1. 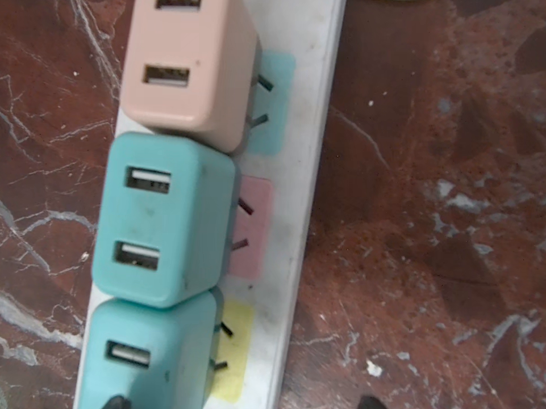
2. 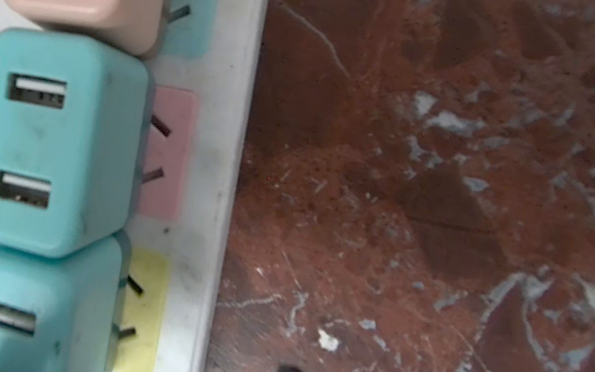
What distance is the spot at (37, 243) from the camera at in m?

Measured from the camera, the spot at (37, 243) is 0.086 m away.

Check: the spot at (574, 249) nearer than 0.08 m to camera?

No

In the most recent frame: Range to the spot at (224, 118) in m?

The estimated depth of the spot at (224, 118) from the camera is 0.132 m.

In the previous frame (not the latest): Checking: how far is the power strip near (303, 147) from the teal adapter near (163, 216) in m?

Going straight from the power strip near (303, 147) to the teal adapter near (163, 216) covers 0.060 m.

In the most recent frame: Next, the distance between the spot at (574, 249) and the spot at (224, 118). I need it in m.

The distance of the spot at (574, 249) from the spot at (224, 118) is about 0.103 m.

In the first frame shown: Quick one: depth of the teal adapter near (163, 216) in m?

From where the picture was taken, the teal adapter near (163, 216) is about 0.094 m away.

